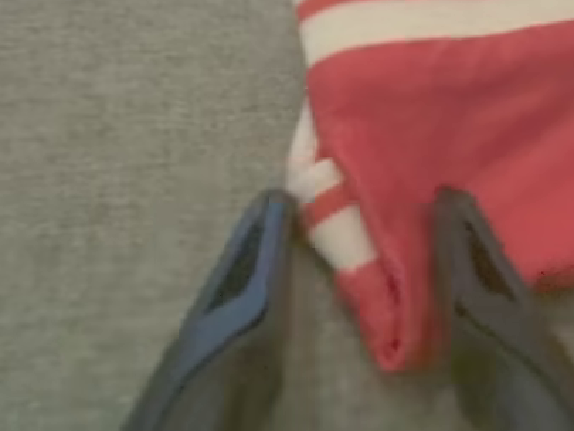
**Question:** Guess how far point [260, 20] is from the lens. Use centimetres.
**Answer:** 12.5 cm.

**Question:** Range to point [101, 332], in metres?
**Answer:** 0.095 m.

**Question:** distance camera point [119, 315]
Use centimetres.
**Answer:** 9.6 cm.

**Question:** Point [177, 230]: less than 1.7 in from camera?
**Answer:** No.

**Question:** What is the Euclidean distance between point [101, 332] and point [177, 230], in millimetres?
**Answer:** 17 mm.

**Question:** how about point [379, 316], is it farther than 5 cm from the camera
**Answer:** Yes.

